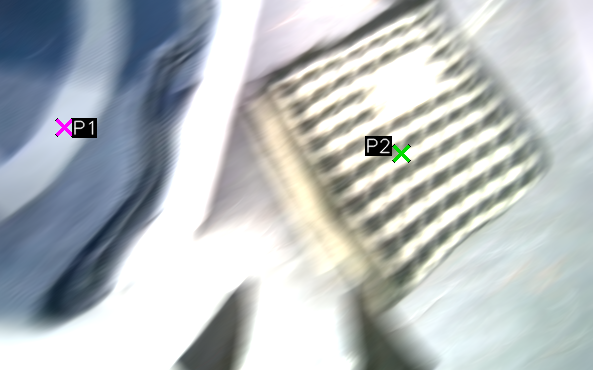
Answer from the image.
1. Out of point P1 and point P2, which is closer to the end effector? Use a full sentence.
For point P1 versus point P2, the item nearer the tool tip is point P2.
